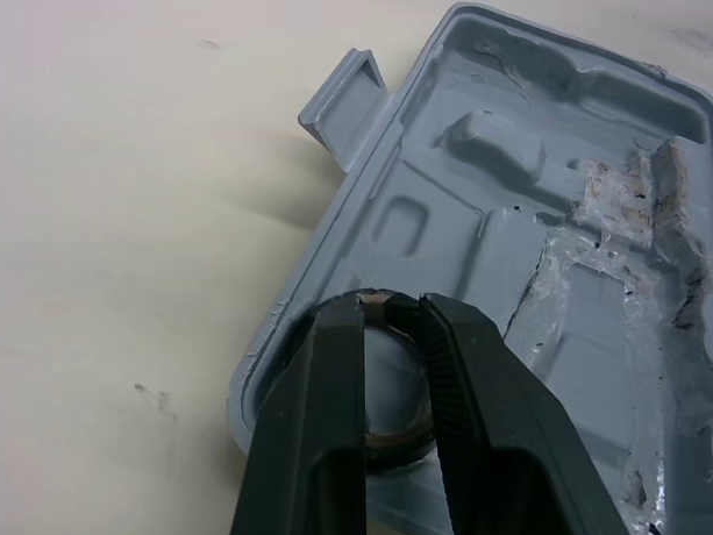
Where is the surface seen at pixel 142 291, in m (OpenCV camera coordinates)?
(-0.061, 0.007, 0.129)

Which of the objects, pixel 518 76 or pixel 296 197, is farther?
pixel 518 76

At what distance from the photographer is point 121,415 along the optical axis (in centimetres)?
11.1

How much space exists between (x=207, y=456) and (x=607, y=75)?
206 millimetres

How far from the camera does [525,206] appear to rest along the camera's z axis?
0.15m

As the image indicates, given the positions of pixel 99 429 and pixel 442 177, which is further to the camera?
pixel 442 177

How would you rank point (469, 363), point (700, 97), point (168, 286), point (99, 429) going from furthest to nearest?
point (700, 97), point (168, 286), point (99, 429), point (469, 363)

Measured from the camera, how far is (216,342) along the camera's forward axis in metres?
0.12

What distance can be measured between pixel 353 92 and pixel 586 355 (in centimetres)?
10.4

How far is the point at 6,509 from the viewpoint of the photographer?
9.9 cm

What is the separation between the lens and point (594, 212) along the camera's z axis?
15.9 cm

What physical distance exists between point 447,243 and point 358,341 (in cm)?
7.2

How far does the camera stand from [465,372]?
0.07m

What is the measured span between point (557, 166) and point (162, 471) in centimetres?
15.4

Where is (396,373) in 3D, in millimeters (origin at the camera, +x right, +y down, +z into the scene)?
(10, 26, 113)

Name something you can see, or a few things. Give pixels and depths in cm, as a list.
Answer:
- dark tape roll (397, 437): 9.9 cm

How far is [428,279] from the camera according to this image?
5.17 inches

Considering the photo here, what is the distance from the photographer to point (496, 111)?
184 millimetres
